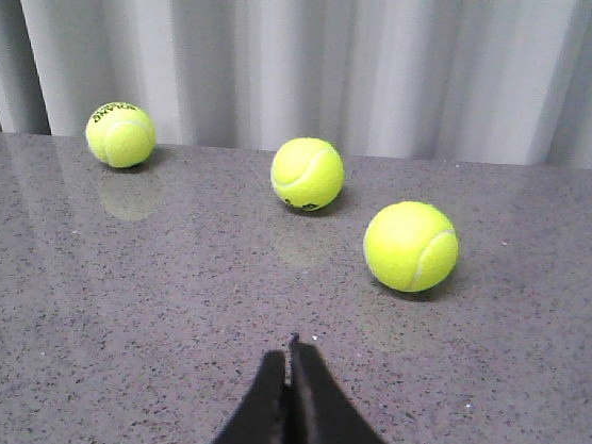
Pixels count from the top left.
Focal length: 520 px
The tennis ball at (409, 240) is approximately 6.5 centimetres in width.
Along the camera's viewing axis, the tennis ball at (409, 240) is 36.0 centimetres out.
